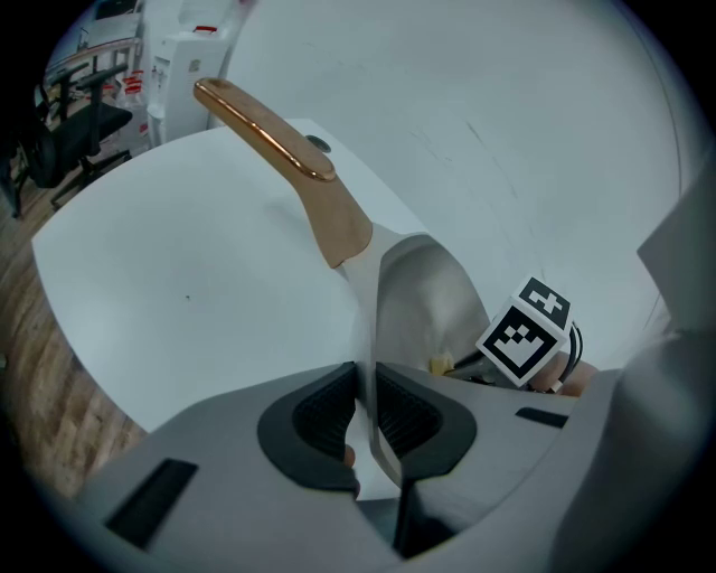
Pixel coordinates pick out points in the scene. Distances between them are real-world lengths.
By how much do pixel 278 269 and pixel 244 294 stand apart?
0.04 metres

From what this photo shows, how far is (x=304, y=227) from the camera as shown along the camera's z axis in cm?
21.0

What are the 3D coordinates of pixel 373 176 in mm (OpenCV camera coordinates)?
(37, -289, 410)

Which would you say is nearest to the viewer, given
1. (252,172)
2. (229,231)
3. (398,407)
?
(398,407)

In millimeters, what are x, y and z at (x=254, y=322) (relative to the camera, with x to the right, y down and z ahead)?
(-95, 36, 137)

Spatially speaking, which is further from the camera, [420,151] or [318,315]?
[420,151]

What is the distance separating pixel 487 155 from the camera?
0.42 meters

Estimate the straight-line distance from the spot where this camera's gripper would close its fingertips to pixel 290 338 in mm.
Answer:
85

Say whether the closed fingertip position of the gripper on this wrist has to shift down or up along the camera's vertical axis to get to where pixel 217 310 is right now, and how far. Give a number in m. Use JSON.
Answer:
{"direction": "up", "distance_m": 0.030}

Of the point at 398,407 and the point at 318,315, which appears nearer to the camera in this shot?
the point at 398,407

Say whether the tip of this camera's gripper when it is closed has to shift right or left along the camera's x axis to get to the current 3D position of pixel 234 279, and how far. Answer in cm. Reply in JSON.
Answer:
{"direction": "left", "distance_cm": 12.5}

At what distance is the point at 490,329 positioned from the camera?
5.66 inches

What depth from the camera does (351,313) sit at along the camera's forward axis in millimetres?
205

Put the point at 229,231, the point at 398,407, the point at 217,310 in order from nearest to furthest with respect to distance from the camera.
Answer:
the point at 398,407 < the point at 217,310 < the point at 229,231

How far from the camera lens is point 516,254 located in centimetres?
61.9

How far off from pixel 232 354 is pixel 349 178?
36.6cm

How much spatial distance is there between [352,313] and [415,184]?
0.61m

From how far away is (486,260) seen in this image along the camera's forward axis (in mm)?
696

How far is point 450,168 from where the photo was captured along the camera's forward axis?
501 mm

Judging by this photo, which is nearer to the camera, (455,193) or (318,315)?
(318,315)

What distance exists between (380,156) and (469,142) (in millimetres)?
323

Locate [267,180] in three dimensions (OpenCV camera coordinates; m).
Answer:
(-0.128, -0.144, 0.199)

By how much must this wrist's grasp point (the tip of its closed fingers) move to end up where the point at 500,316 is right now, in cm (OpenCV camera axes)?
(13.1, -2.1, 2.7)

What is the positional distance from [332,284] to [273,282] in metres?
0.07

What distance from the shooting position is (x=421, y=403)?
6.2 centimetres

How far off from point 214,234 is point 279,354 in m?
0.14

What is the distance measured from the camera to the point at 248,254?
15.5 centimetres
